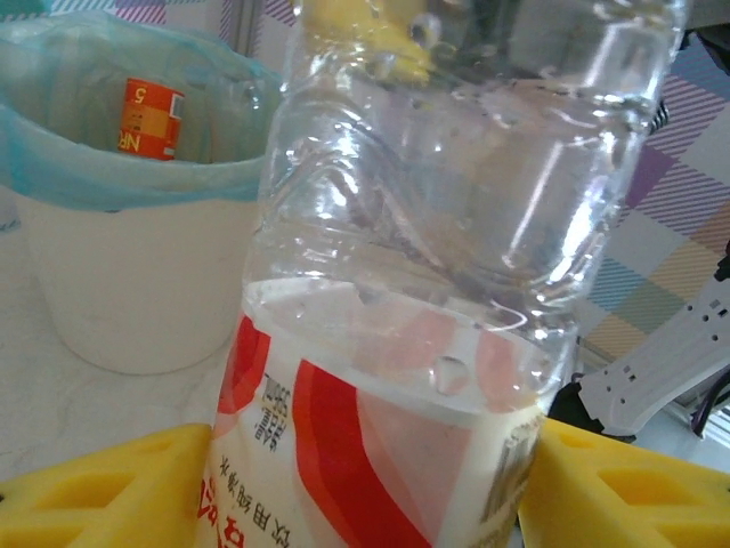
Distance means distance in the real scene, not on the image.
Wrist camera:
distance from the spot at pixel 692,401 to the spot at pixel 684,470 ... 83.0cm
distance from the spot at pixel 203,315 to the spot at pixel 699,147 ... 67.8cm
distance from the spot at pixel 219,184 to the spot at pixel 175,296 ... 14.1cm
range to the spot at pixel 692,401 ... 71.5cm
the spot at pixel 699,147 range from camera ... 60.4cm
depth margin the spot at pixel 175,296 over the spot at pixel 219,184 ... 8.6cm
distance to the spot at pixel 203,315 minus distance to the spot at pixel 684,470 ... 40.6cm
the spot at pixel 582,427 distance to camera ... 49.9cm
